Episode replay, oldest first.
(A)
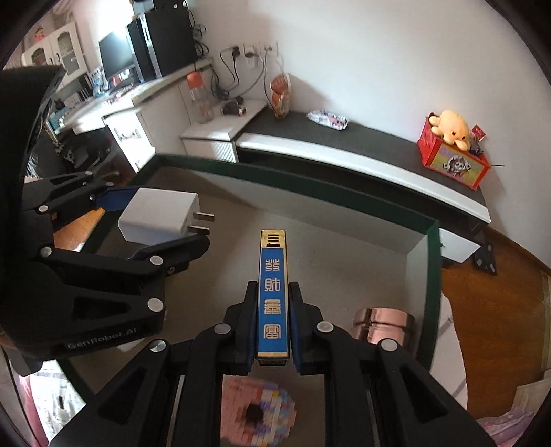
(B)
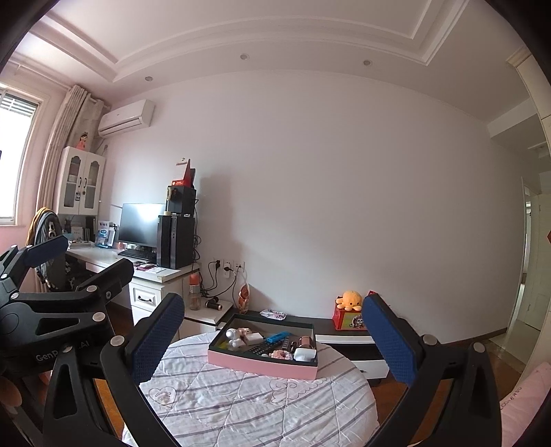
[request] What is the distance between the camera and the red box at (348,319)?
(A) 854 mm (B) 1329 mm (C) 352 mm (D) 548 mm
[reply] B
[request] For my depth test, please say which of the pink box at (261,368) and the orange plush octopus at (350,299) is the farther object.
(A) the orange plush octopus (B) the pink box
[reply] A
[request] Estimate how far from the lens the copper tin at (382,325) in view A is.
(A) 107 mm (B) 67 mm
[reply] A
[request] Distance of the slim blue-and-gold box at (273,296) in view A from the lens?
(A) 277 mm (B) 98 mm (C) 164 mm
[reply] B
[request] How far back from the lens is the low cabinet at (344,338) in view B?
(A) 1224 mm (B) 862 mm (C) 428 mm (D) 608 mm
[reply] A
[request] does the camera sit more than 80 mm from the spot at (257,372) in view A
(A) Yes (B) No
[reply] A
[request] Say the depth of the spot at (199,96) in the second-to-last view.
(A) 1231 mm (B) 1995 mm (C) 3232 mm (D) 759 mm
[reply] D
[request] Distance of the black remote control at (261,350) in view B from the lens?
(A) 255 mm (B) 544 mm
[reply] B
